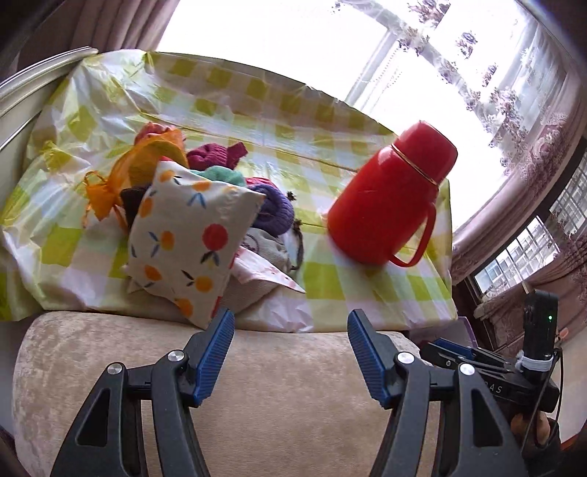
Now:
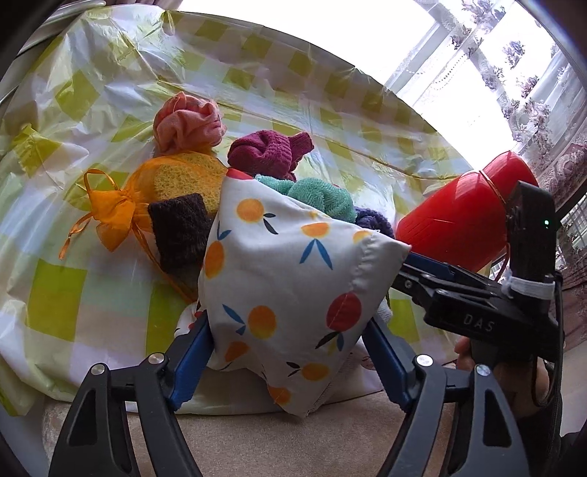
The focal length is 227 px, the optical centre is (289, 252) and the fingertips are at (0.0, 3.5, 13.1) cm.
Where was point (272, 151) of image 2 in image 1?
[210, 156]
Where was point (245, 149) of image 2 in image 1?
[193, 157]
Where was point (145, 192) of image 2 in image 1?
[120, 183]
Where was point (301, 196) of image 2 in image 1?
[206, 175]
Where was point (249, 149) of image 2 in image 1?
[195, 156]
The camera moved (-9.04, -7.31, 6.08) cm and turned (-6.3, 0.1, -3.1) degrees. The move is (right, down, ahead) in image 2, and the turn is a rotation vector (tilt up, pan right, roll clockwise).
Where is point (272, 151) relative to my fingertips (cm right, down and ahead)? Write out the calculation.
Same point in image 1: (210, 156)
Lens distortion: too large to triangulate
Depth by eye ≈ 21.7 cm
Right of the camera ≈ -1.7 cm
Down from the camera ≈ -10.4 cm
Offset = (right, down, depth) - fingertips = (-1.7, -10.4, 21.7) - (0.0, 3.5, 13.1) = (-1.7, -13.9, 8.6) cm
Is that point where the fingertips would close? no
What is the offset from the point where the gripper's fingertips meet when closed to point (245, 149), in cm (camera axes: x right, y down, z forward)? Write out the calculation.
Same point in image 1: (193, 157)
Lens distortion: too large to triangulate
Depth by eye ≈ 21.3 cm
Right of the camera ≈ -4.5 cm
Down from the camera ≈ -10.6 cm
Offset = (right, down, depth) - fingertips = (-4.5, -10.6, 21.3) - (0.0, 3.5, 13.1) = (-4.5, -14.1, 8.2) cm
Is that point where the fingertips would close? no
